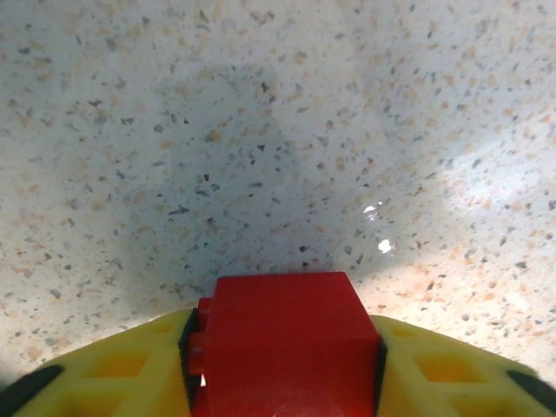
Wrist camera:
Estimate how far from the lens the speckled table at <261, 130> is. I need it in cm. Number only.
9.1
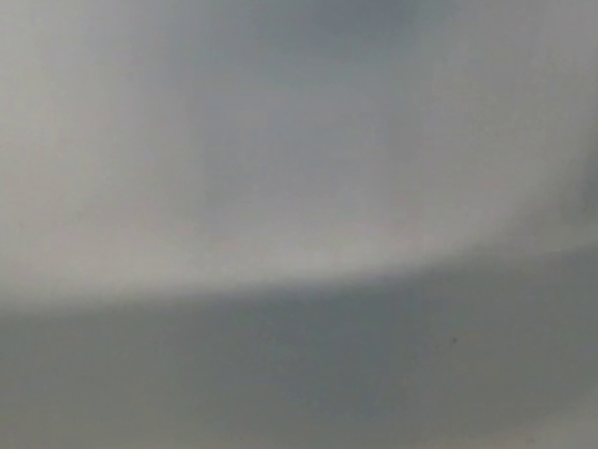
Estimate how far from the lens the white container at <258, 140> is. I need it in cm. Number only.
11.6
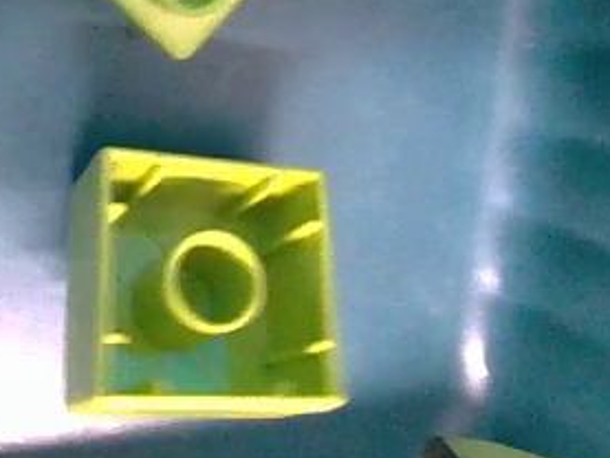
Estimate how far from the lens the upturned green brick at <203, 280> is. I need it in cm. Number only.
12.1
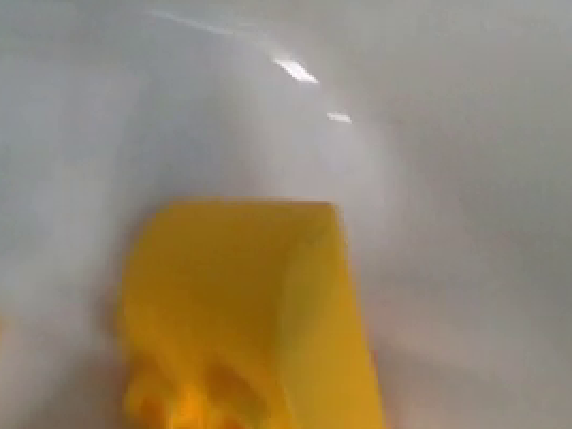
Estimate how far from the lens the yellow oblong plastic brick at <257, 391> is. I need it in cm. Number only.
11.0
